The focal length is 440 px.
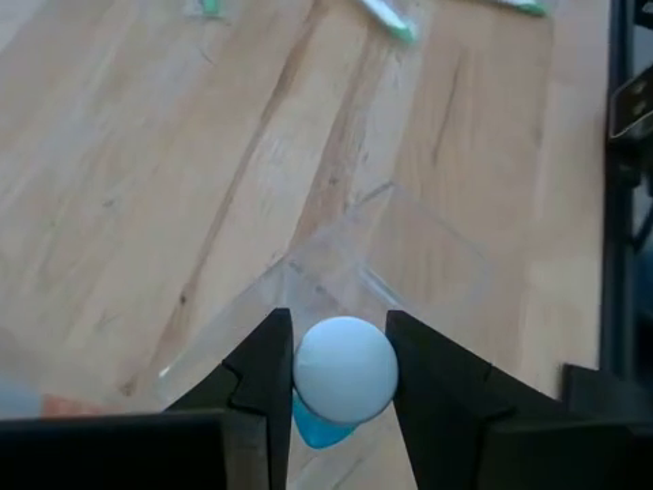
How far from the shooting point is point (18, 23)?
0.30m

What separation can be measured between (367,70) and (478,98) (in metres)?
0.08

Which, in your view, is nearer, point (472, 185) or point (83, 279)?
point (83, 279)

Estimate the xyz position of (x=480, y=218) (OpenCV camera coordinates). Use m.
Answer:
(0.097, -0.017, 0.283)

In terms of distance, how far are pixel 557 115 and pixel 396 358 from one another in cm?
30.2

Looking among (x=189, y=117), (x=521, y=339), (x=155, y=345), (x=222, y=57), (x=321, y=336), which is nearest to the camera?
(x=321, y=336)

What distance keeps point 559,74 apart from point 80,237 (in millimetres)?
356

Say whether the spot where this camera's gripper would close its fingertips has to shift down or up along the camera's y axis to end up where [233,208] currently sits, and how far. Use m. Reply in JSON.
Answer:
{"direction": "up", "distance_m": 0.042}

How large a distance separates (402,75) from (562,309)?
0.19 metres

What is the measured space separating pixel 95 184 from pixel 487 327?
9.69 inches

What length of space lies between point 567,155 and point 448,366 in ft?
0.95

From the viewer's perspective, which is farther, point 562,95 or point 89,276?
point 562,95

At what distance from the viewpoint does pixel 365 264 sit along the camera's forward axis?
0.26 m

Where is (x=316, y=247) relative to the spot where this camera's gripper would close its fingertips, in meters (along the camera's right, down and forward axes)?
(-0.011, -0.019, 0.151)

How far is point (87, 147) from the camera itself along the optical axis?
269 mm

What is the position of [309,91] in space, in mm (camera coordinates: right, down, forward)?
(-12, -107, 308)

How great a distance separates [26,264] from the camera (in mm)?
235

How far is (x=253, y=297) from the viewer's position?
0.800ft

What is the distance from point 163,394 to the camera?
0.712ft

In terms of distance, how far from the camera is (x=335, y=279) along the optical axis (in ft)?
0.83

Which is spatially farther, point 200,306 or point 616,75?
point 616,75

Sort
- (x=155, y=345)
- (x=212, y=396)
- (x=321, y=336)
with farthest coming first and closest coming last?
(x=155, y=345)
(x=321, y=336)
(x=212, y=396)

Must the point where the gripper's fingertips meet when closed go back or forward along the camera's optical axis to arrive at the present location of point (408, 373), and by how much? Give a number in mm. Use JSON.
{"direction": "back", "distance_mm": 22}

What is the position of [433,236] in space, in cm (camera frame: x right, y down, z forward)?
(6.5, -0.5, 27.4)

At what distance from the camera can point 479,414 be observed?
0.06 meters

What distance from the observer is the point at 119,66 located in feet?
0.98

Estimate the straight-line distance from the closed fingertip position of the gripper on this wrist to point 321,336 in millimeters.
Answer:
21
